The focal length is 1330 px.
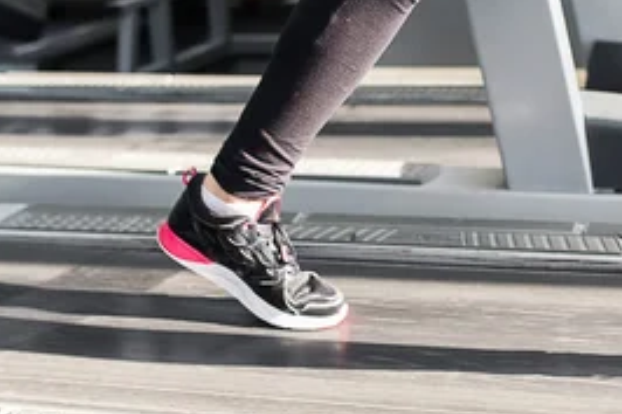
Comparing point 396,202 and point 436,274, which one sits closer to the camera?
point 436,274

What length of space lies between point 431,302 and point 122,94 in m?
1.53

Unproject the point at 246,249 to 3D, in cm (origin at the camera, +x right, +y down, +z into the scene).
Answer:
(-7, 5, 145)

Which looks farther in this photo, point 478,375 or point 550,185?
point 550,185

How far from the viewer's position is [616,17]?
2.72 meters

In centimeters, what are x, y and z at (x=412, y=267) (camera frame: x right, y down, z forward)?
(13, 8, 171)

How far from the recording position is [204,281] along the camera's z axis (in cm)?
170

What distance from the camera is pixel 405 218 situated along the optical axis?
1919mm

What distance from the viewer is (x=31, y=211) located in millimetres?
2044

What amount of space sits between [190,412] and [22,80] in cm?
199

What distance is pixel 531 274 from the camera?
5.41 feet

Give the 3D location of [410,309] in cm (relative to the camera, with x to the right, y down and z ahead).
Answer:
(12, 12, 154)

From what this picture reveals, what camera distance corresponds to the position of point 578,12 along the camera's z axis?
2746 mm

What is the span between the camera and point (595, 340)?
4.60 ft

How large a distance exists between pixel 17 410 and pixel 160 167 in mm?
937

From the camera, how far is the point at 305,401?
1287 mm

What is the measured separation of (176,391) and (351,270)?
438 millimetres

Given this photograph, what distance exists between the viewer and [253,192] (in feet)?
4.64

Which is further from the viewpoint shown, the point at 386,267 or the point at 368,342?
the point at 386,267

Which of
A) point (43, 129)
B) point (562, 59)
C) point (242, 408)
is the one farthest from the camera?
point (43, 129)

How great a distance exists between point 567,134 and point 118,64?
2.71 metres

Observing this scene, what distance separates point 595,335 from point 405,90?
137 centimetres

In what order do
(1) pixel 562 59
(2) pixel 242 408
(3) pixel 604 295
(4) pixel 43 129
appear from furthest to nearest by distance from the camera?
(4) pixel 43 129 → (1) pixel 562 59 → (3) pixel 604 295 → (2) pixel 242 408
